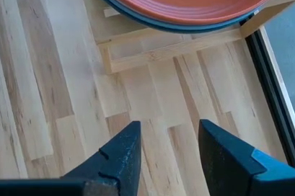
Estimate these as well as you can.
[request] How much reach is still needed along the approach axis to get level with the dark teal plate at column 131, row 12? Write numbers in words.
[reply] four inches
[request] Which horizontal and vertical shift centers the end effector on the dark teal plate at column 131, row 12? Write numbers in words.
[reply] one inch left and two inches up
[request] With respect to the gripper, is the black frame rail at column 278, row 97 located on the left or on the right?
[reply] right
[request] Quick check: fingertips to the black frame rail at column 278, row 97, along the approach axis, how far? Write numbers in words.
[reply] eleven inches
